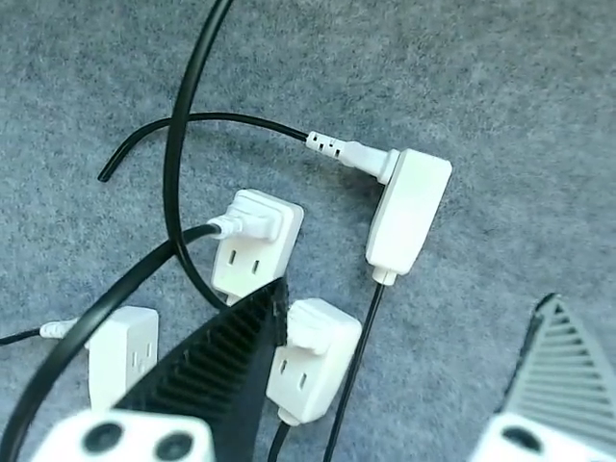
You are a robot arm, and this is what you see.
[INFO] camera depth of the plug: 16.6 cm
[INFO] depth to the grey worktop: 18.2 cm
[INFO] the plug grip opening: 2.1 cm
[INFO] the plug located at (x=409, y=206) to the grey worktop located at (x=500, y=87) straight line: 6.7 cm
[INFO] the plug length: 5.4 cm
